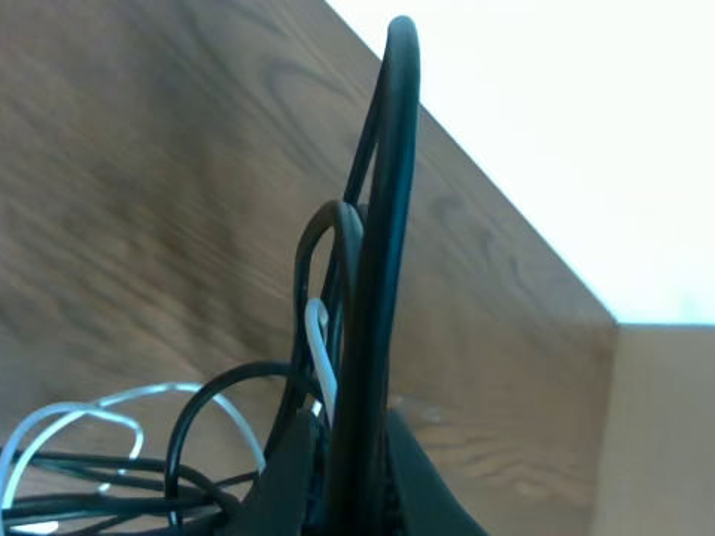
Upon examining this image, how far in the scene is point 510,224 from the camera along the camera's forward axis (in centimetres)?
65.4

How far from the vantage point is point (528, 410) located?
2.184ft

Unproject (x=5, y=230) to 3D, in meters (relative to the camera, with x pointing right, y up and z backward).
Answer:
(-0.202, 0.022, -0.270)

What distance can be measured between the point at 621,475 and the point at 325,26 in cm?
81.9

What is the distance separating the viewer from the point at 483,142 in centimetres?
56.7

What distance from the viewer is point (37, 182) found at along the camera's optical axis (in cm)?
28.2

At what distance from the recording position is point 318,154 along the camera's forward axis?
43.1cm

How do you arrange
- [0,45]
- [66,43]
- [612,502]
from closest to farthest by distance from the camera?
[0,45] → [66,43] → [612,502]

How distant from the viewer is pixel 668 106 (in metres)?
0.449

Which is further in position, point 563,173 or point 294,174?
point 563,173

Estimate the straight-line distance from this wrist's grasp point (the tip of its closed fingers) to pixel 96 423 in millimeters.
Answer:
267

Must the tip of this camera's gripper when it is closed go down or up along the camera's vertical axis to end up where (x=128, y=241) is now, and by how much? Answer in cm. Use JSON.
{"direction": "up", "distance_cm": 5.1}

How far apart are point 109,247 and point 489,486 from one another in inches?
20.22

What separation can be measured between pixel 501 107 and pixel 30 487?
50.8 centimetres

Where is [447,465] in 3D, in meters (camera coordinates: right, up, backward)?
(0.100, -0.219, -0.537)

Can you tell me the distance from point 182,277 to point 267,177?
109mm

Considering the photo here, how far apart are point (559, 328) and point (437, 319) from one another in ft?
0.988

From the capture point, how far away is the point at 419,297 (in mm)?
519

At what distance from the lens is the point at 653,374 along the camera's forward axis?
0.842 metres

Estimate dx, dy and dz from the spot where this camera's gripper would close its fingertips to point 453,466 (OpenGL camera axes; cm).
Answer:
(11.1, -19.0, -45.1)

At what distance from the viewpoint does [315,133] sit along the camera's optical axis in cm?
43.0

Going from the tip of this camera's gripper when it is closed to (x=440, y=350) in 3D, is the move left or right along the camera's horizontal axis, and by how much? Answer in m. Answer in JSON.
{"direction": "right", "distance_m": 0.094}

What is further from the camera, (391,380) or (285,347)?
(391,380)

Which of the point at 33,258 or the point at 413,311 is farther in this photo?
the point at 413,311

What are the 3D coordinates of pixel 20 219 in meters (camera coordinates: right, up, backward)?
(-0.197, 0.028, -0.276)

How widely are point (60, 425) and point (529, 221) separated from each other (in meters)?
0.609

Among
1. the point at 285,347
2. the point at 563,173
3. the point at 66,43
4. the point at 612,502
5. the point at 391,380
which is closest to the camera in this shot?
the point at 66,43
